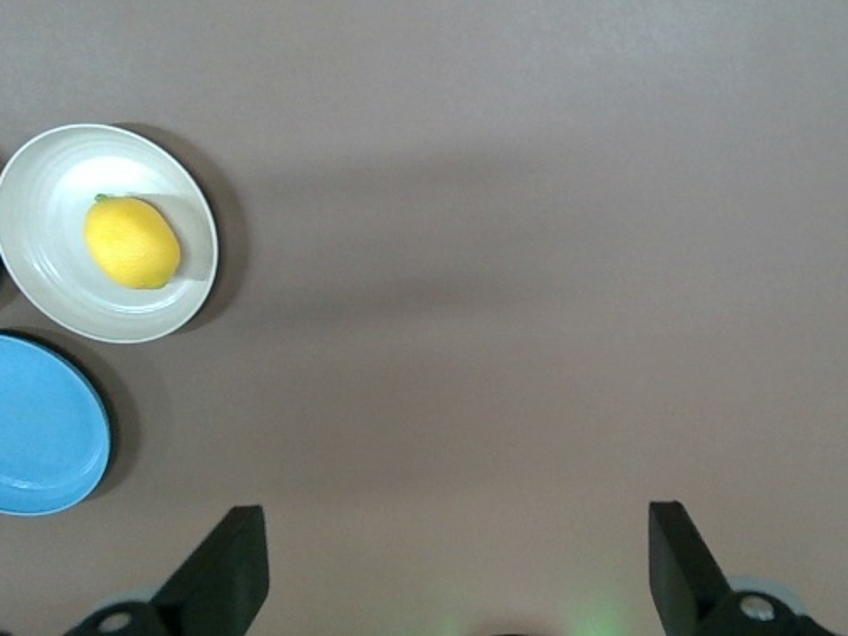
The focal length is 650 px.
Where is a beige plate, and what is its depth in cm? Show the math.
Pixel: (44, 190)
Opposite edges: (20, 147), (190, 317)
Span in pixels = √((190 - 20)² + (317 - 147)²) = 240 px
True span ≈ 19.7 cm
Distance from the camera = focal length × true span / span in pixels = 650 × 19.7 / 240 = 53.4 cm
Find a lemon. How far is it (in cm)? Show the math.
Pixel: (133, 241)
Opposite edges: (93, 204), (169, 280)
Span in pixels = √((169 - 93)² + (280 - 204)²) = 107 px
True span ≈ 8.5 cm
Distance from the camera = focal length × true span / span in pixels = 650 × 8.5 / 107 = 51.6 cm
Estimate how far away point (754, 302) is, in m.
0.585
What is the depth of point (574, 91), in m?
0.538
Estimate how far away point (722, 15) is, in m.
0.517
